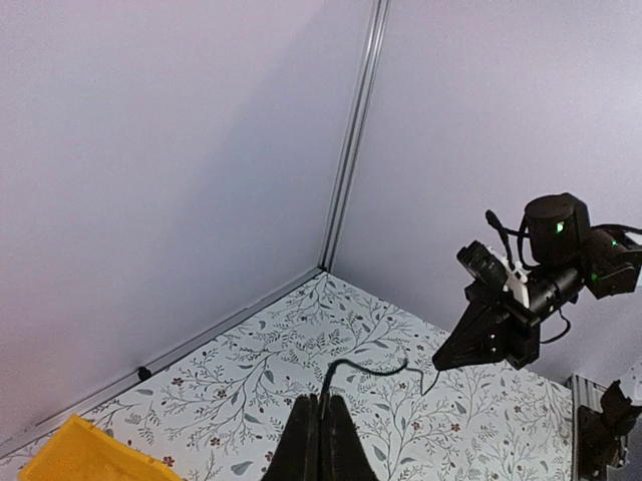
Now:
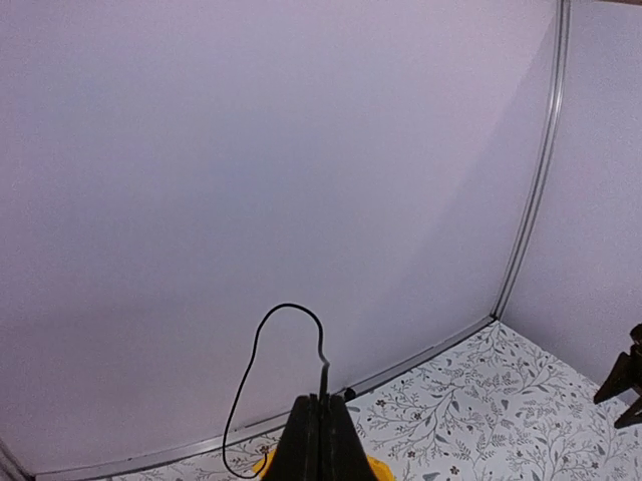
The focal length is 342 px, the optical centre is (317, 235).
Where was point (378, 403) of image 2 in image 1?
[174, 382]
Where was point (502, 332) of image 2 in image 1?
[329, 284]
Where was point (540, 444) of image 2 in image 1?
[381, 411]
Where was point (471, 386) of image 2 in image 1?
[290, 350]
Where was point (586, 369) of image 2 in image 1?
[432, 317]
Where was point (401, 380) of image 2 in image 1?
[203, 351]
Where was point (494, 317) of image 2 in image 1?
[322, 268]
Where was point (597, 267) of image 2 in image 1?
[433, 204]
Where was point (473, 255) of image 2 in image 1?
[275, 198]
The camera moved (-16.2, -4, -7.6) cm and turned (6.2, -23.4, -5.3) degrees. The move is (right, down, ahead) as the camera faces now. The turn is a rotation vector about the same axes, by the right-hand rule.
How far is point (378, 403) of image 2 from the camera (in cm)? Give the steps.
In image 1: (174, 382)
Lens distortion: too large to triangulate
Estimated depth ~ 59.0 cm
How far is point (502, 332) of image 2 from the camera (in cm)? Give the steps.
In image 1: (329, 284)
Lens distortion: too large to triangulate
Estimated depth ~ 82.3 cm
